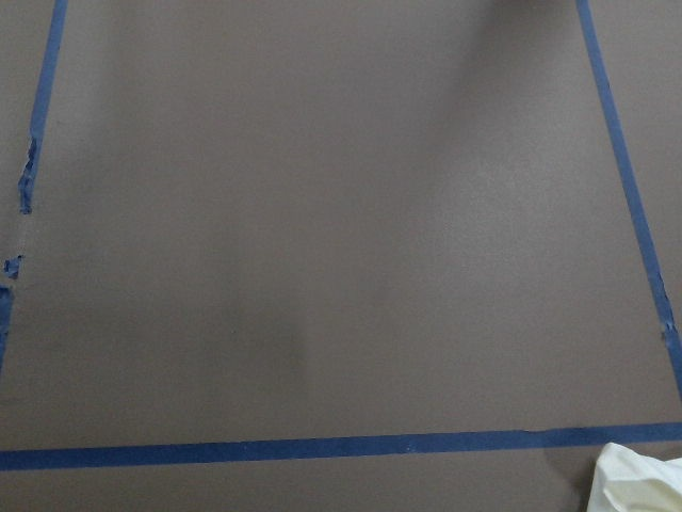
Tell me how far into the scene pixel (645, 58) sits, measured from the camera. 375 mm or so.
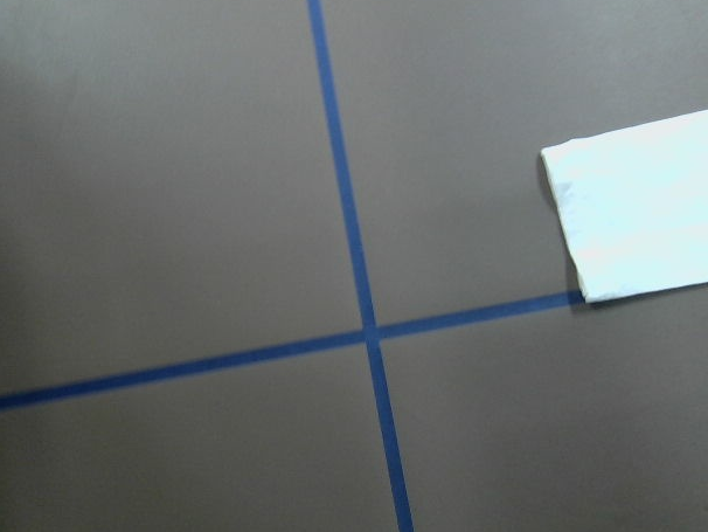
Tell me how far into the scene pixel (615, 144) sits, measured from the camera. 402 mm or so.
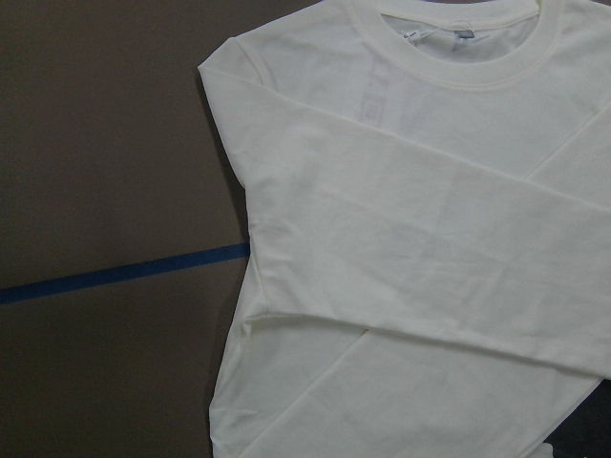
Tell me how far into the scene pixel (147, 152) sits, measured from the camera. 324 mm or so.
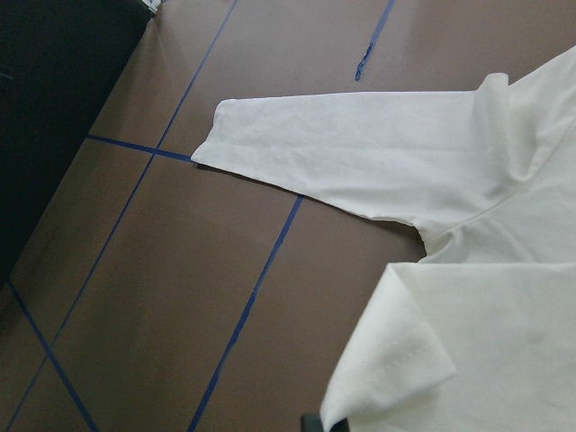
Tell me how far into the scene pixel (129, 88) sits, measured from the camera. 1000 mm or so.
